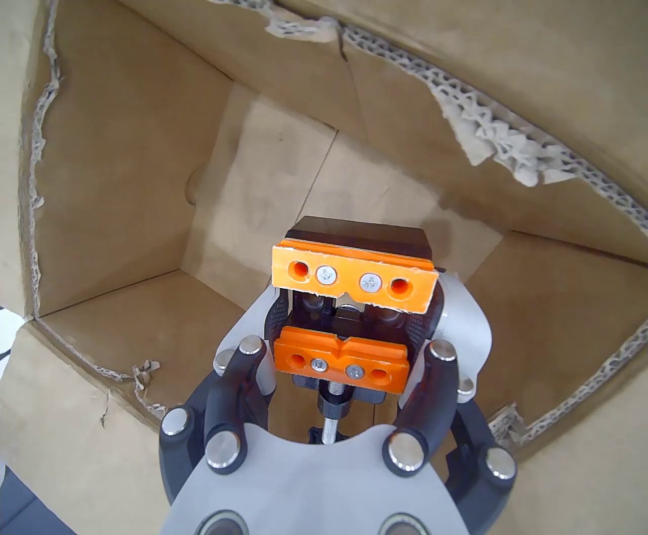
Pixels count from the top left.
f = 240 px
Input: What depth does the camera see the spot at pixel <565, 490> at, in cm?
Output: 9
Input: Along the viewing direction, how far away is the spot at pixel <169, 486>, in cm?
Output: 6
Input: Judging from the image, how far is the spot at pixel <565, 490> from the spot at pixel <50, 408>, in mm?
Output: 312
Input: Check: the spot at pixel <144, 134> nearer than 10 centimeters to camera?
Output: Nope.
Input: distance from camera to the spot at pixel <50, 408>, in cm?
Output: 17
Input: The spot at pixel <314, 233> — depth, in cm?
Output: 10
